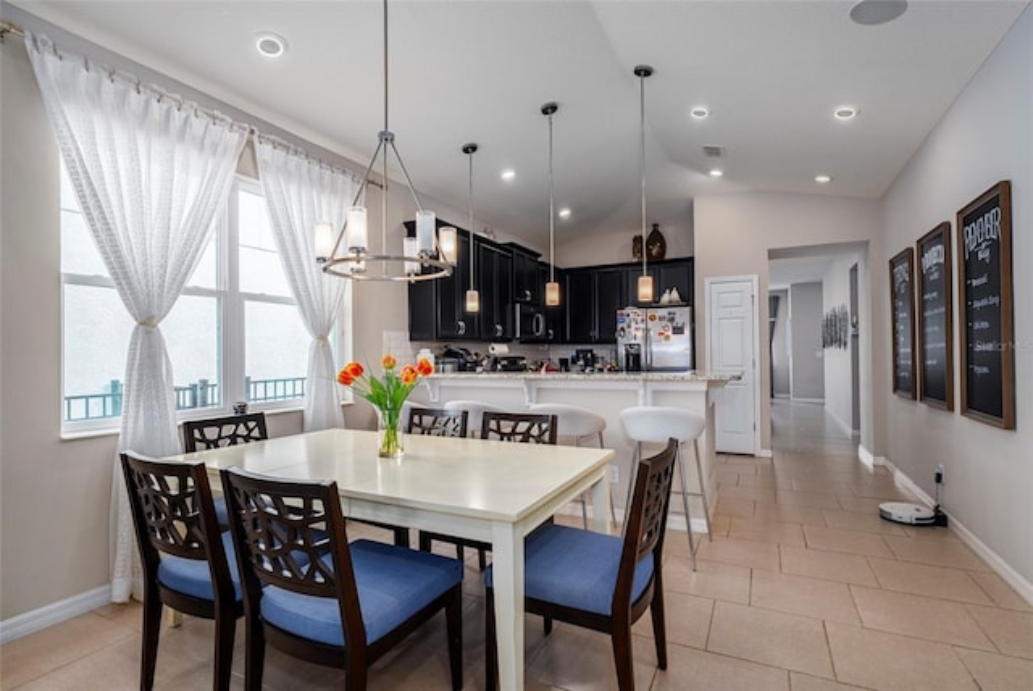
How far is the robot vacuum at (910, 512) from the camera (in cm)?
361.1
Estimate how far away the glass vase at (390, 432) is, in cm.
235.5
